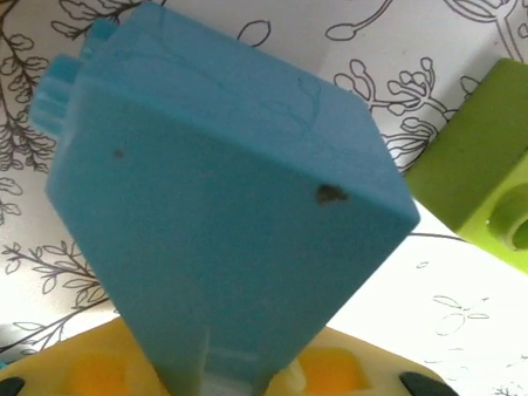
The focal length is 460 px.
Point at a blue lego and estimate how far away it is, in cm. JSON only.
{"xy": [228, 190], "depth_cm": 4.7}
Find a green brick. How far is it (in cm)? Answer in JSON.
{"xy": [494, 176], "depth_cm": 7.9}
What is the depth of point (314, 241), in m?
0.050
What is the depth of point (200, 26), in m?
0.072
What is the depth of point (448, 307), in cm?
11.7
